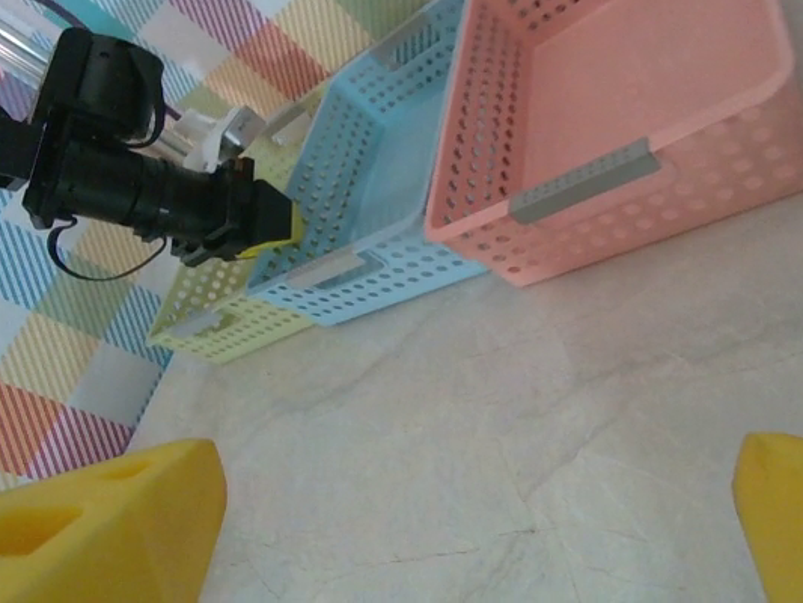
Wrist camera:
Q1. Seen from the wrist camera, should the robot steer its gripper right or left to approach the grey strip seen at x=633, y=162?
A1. right

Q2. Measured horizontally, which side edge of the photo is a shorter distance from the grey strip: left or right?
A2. right

